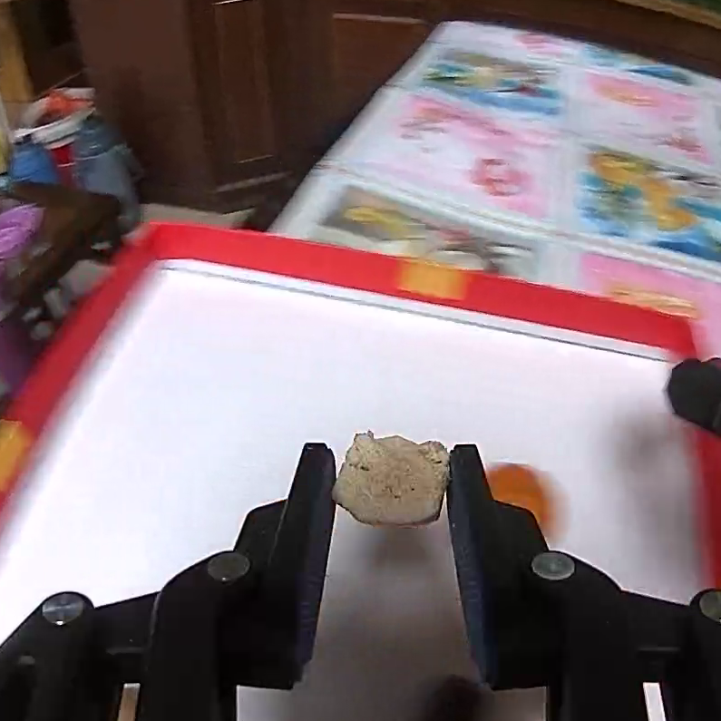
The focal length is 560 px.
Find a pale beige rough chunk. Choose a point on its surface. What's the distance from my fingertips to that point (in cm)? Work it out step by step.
Where the fingertips would meet: pixel (389, 461), depth ≈ 13.1 cm
Pale beige rough chunk: pixel (394, 481), depth ≈ 11.3 cm
Forward = object depth − fingertip depth = 11.3 − 13.1 = -1.8 cm
Right of the fingertips ≈ 0.1 cm
Down from the fingertips ≈ 0.0 cm
Total distance = √(forward² + right² + down²) = √((-1.8)² + 0.1² + 0.0²) = 1.8 cm
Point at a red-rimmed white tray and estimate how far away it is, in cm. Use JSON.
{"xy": [222, 350], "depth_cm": 23.1}
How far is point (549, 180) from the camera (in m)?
0.36
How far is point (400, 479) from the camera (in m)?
0.11
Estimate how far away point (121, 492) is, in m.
0.18
